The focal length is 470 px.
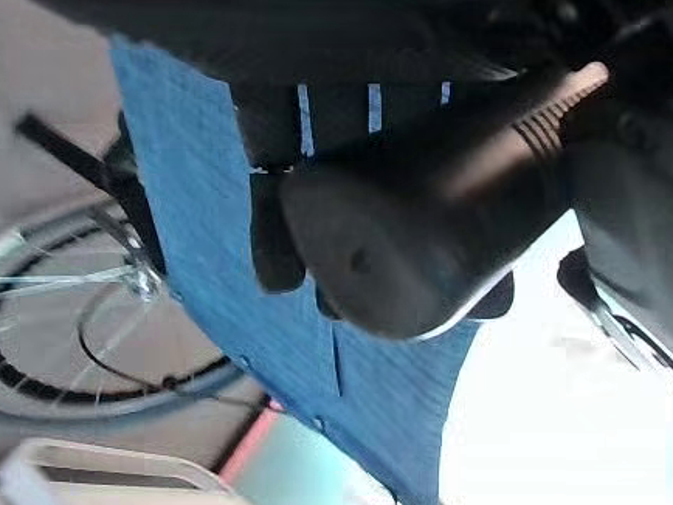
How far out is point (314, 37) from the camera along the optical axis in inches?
2.48

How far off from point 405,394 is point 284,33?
0.836 ft

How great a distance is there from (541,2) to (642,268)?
0.04 m

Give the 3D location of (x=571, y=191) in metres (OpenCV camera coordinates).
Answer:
(0.039, -0.010, 0.074)

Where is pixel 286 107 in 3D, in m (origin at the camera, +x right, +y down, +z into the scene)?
(-0.012, -0.037, 0.120)

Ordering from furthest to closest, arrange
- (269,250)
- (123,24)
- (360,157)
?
(269,250) > (360,157) > (123,24)

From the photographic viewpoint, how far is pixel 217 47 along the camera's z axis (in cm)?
6.6

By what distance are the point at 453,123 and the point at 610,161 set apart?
0.097 feet

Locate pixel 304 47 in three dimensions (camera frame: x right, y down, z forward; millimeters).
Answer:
(-4, -29, 66)

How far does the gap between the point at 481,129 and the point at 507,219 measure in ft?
0.06

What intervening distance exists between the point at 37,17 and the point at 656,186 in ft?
2.63

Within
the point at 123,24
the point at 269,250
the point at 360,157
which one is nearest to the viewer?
the point at 123,24

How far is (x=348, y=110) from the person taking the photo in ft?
0.41

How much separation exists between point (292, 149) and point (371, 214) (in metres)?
0.06

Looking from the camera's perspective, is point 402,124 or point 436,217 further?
point 402,124

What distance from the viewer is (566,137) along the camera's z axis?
0.221 feet

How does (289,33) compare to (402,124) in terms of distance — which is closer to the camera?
(289,33)

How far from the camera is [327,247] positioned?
86 millimetres

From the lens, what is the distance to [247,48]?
66mm

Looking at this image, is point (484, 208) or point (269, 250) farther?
point (269, 250)

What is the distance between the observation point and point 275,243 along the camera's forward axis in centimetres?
13.1

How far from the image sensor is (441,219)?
2.70 inches

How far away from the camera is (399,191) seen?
7.1 centimetres
